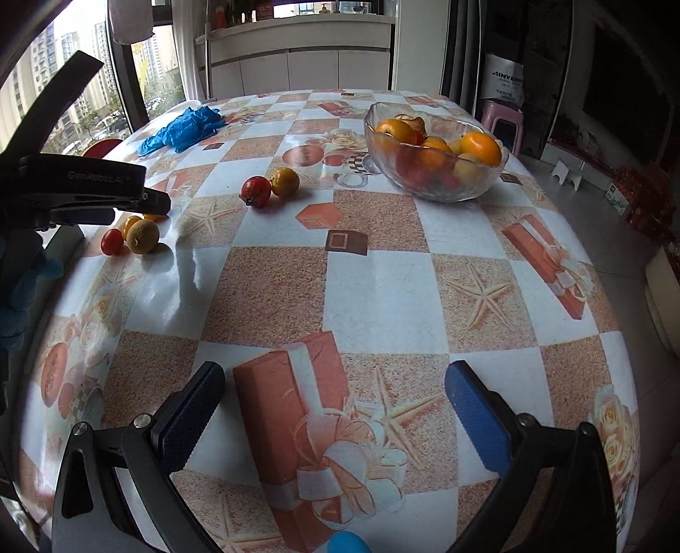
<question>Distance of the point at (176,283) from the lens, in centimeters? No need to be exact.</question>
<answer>approx. 14 cm</answer>
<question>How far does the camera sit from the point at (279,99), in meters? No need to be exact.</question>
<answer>approx. 0.41 m</answer>
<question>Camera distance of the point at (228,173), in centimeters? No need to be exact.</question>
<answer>approx. 22 cm</answer>
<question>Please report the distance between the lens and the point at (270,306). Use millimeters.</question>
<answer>approx. 135 mm</answer>
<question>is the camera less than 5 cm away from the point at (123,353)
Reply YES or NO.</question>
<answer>NO</answer>
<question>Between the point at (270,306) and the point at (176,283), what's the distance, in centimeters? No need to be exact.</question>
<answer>approx. 7 cm</answer>
